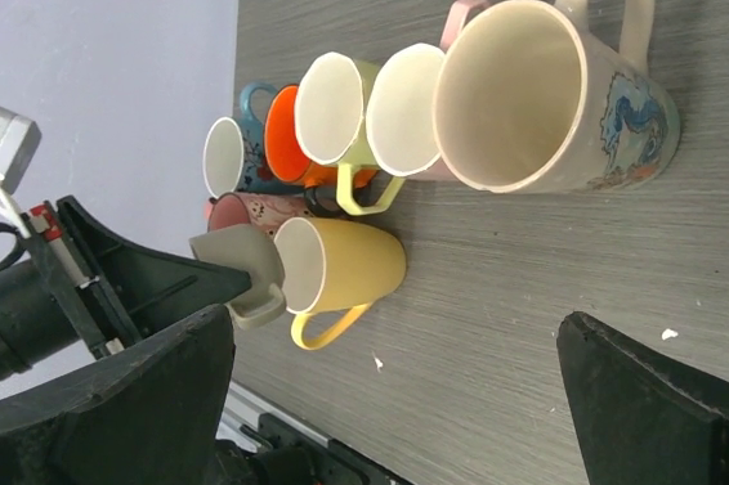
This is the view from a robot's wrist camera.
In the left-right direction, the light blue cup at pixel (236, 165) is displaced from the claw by 16 centimeters left.
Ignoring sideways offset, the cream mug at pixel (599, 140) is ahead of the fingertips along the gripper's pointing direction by 13 centimeters.
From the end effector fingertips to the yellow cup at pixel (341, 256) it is 31 centimeters.
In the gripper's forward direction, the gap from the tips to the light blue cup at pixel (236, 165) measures 33 centimeters.
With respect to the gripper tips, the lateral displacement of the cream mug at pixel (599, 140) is 10 centimeters right.
